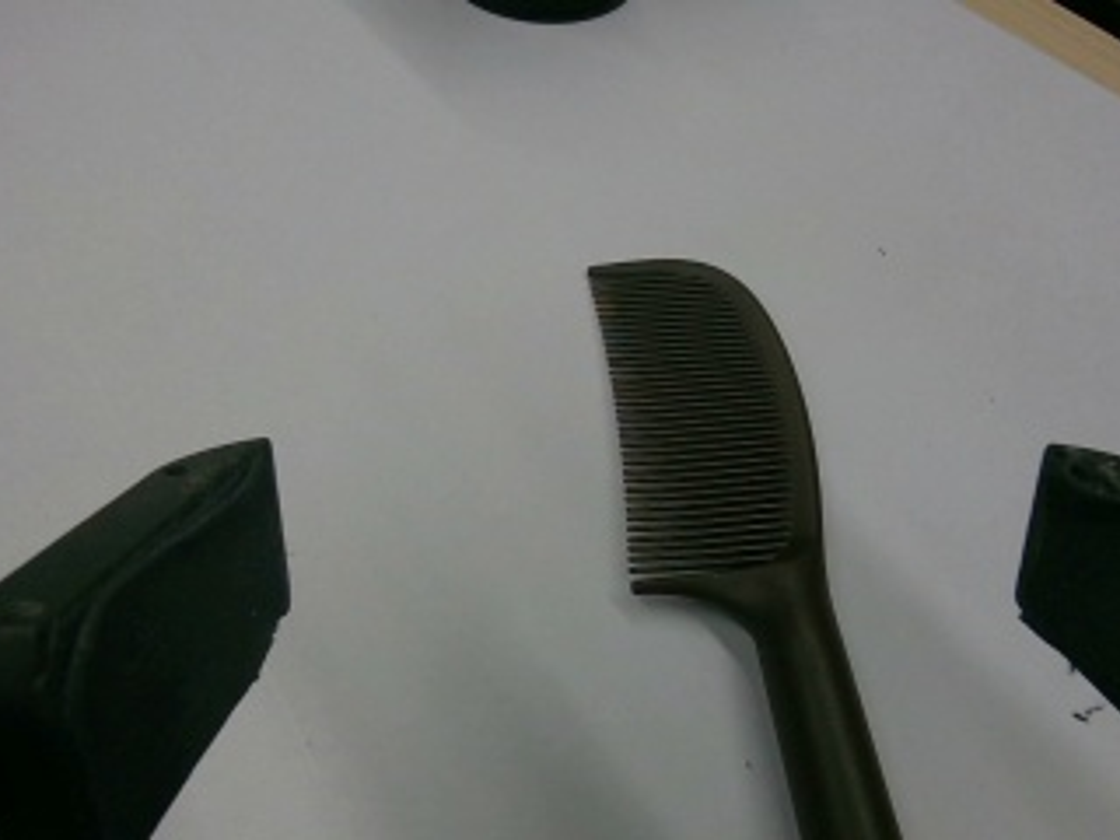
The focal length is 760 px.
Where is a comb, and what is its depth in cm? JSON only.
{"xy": [708, 404], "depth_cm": 20.0}
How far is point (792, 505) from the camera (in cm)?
18.2
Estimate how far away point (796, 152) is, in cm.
27.3
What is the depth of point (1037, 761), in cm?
16.5
